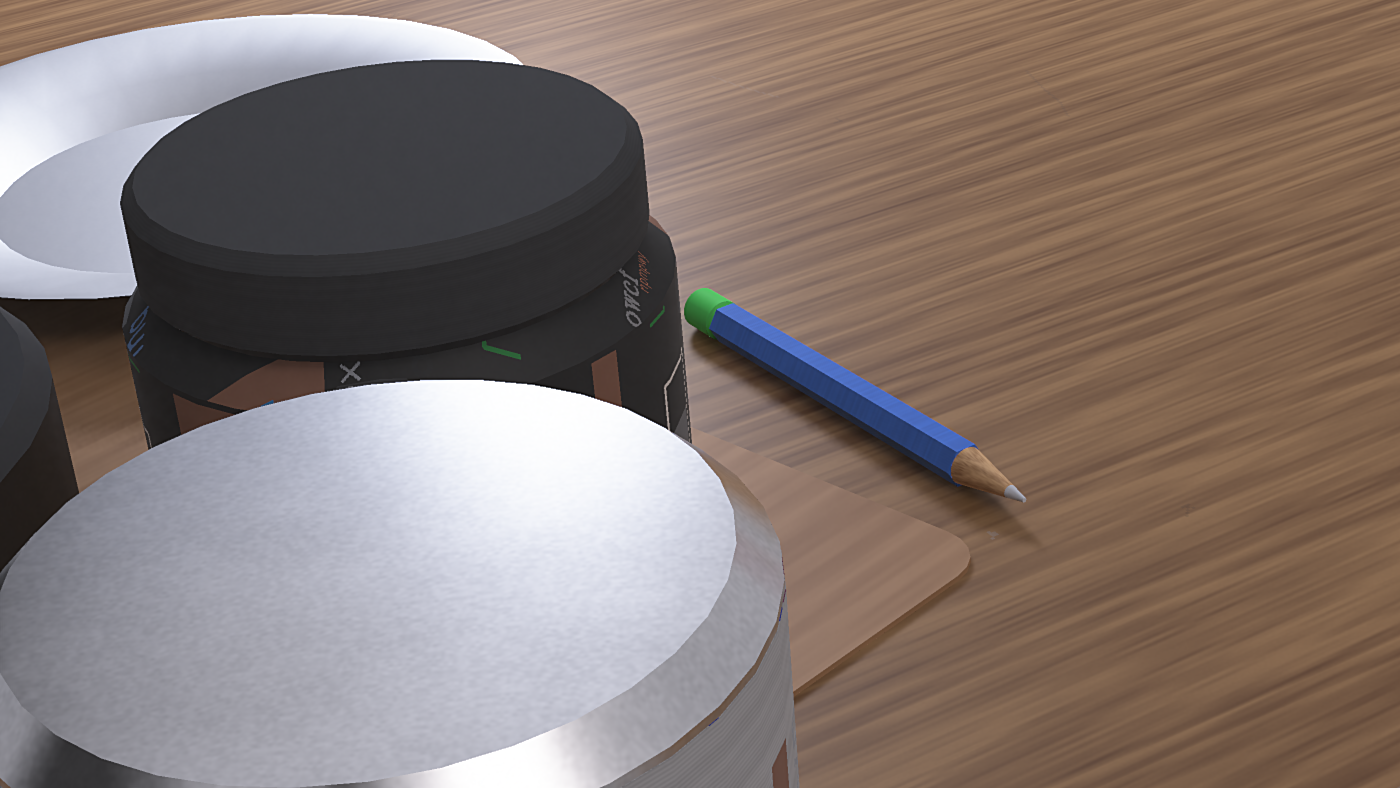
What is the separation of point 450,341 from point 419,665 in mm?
106

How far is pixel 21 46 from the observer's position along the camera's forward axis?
67.5 centimetres

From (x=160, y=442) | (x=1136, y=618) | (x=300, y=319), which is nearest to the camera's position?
(x=300, y=319)

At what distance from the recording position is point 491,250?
29.5 centimetres

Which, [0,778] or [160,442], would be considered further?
[160,442]

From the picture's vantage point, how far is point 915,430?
1.415 feet

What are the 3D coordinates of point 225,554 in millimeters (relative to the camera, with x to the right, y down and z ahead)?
(-43, 14, 215)

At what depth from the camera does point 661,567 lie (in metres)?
0.207

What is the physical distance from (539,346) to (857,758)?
94 mm

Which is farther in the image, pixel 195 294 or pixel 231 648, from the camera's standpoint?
pixel 195 294

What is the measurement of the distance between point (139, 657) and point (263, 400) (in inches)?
4.03

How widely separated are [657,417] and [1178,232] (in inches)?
8.72

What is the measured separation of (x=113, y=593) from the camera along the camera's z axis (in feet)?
0.690

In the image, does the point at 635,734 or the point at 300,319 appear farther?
the point at 300,319

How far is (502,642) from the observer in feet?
0.653

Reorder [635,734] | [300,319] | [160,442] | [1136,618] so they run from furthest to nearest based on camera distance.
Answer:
[1136,618]
[160,442]
[300,319]
[635,734]

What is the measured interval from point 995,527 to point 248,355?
0.158 meters

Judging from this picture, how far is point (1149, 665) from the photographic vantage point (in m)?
0.375

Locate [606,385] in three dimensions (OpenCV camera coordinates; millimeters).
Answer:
(-12, -1, 311)

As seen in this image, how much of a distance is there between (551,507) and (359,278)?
0.083m

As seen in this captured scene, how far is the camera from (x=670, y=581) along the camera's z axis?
205 mm

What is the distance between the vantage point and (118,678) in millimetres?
199

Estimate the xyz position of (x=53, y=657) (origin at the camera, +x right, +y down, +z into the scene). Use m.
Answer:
(-0.055, 0.022, 0.202)
